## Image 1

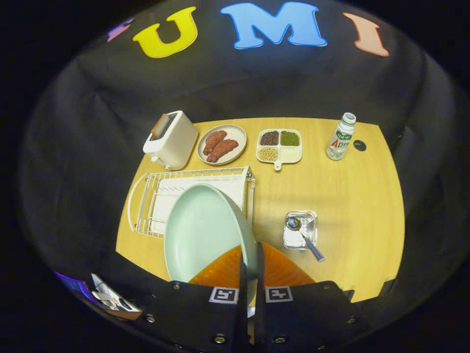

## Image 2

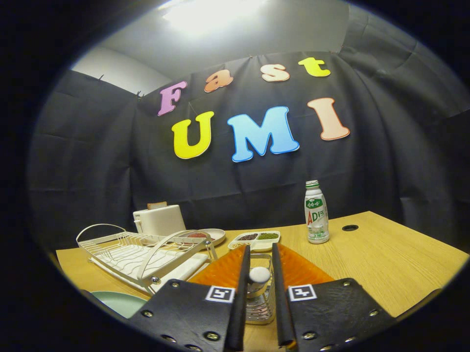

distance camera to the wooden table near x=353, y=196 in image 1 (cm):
38.1
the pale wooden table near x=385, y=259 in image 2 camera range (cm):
15.1
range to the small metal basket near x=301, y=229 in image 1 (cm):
37.5
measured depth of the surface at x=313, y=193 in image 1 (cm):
42.8
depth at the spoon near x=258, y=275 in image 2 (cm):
8.7
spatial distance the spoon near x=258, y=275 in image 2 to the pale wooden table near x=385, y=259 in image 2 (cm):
28.1
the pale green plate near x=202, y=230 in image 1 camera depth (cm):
21.6
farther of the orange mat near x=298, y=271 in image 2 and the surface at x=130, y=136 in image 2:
surface at x=130, y=136 in image 2
